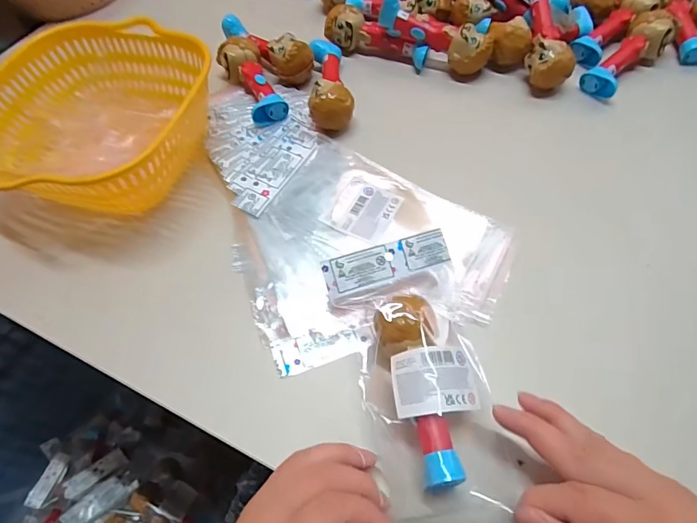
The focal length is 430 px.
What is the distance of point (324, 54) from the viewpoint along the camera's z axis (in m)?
0.486

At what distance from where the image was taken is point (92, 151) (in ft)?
1.374

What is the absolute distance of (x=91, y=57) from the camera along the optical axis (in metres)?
0.452

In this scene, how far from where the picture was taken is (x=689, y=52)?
1.537 ft

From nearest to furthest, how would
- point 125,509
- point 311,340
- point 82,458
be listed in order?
point 311,340, point 125,509, point 82,458

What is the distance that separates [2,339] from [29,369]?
0.312ft

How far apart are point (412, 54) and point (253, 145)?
21.2 centimetres

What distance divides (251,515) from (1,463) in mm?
997

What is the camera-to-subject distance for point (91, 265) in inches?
16.19

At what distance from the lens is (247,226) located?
38.1cm

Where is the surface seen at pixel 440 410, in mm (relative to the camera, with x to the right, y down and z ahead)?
(57, 92, 267)

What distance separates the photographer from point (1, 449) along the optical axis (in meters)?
0.909

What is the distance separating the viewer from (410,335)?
285 millimetres

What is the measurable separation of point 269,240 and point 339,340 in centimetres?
10.7

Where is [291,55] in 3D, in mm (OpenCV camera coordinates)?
(-60, -218, 458)

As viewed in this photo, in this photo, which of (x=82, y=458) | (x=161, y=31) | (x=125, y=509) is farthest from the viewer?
(x=82, y=458)

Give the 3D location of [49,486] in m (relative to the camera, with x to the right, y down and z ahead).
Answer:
(-0.591, 0.445, 0.858)

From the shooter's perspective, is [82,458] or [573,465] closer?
[573,465]

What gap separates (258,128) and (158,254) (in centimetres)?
16.4

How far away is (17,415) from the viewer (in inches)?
35.70

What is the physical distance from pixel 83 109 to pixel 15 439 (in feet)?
2.732

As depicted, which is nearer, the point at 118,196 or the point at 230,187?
the point at 118,196
